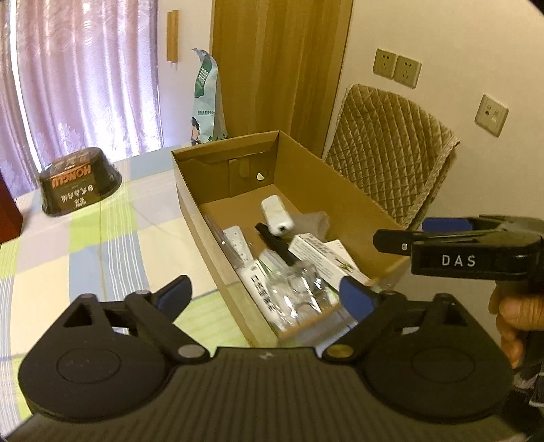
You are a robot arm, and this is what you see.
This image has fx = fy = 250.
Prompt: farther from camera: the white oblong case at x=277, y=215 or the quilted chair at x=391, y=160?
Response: The quilted chair

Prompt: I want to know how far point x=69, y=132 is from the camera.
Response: About 103.7 cm

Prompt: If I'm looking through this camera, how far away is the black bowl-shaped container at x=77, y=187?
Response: About 41.9 cm

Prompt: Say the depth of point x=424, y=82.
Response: About 56.1 cm

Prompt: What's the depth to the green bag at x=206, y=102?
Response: About 46.5 cm

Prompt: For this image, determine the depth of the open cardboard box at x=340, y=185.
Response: About 37.0 cm

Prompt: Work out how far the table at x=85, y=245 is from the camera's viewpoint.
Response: About 37.5 cm

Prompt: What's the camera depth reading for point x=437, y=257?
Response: About 12.8 cm

